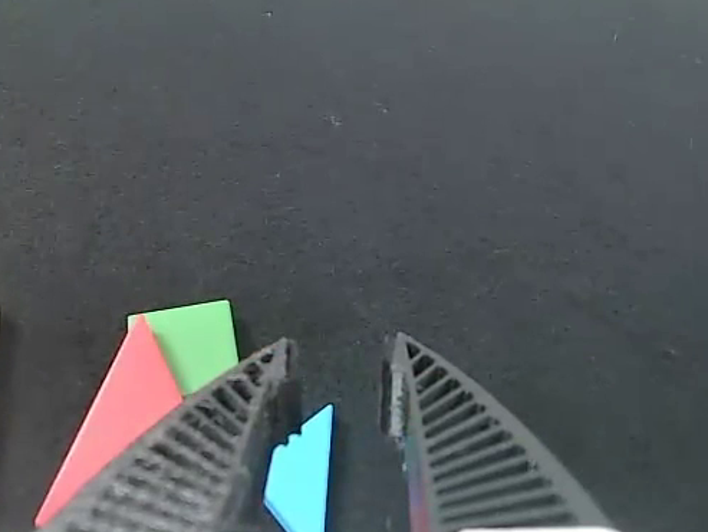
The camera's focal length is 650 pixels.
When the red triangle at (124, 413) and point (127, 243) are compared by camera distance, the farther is point (127, 243).
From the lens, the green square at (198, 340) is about 20 cm away.
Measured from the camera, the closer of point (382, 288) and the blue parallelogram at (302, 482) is the blue parallelogram at (302, 482).
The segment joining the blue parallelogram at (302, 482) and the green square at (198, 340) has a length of 5 cm.
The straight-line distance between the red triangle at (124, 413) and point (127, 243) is 8 cm.
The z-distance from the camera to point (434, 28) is 34 cm.
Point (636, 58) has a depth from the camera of 33 cm.
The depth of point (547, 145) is 29 cm.
